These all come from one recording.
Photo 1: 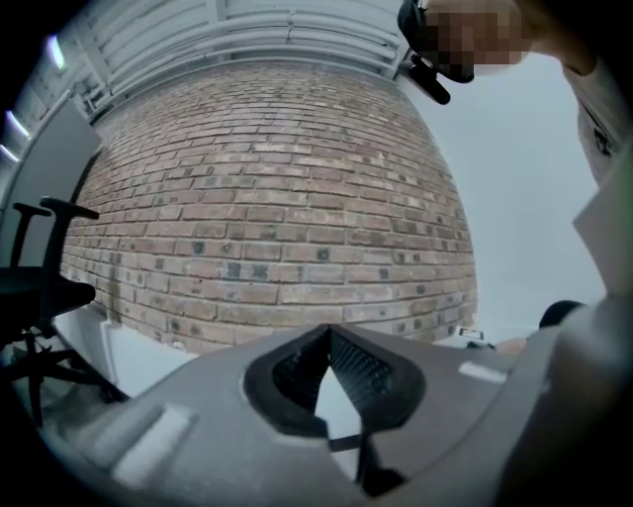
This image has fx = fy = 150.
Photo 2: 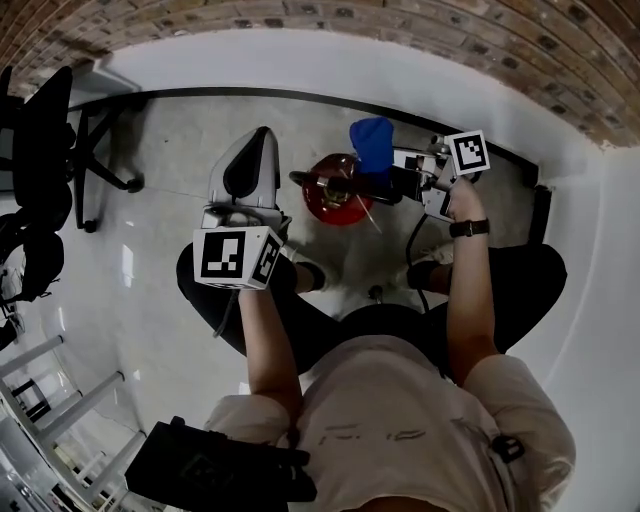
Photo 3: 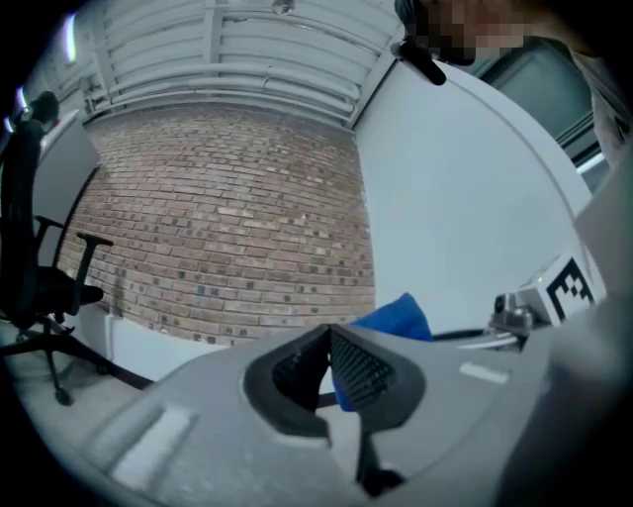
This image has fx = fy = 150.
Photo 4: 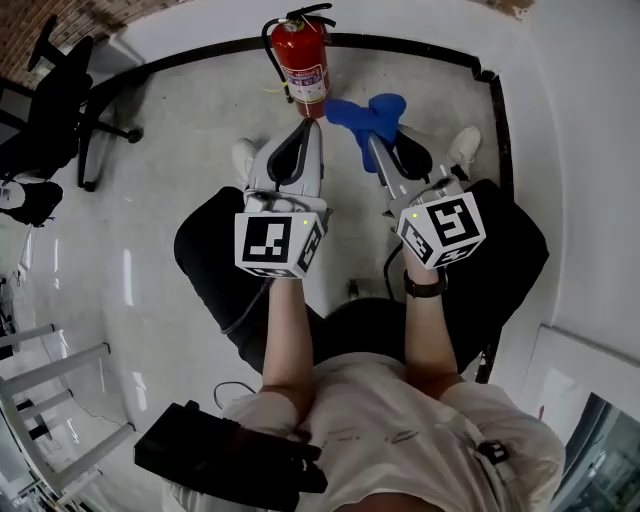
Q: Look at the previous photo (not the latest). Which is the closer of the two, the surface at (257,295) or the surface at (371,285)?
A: the surface at (257,295)
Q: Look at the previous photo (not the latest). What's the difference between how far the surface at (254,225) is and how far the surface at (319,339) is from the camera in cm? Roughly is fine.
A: 70 cm
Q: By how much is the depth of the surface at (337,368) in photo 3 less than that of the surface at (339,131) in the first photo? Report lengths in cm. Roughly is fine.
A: 45 cm
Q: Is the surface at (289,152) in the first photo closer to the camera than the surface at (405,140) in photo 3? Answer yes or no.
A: yes
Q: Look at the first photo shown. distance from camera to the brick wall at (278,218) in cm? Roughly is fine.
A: 42 cm
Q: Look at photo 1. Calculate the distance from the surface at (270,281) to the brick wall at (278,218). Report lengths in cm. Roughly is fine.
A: 18 cm
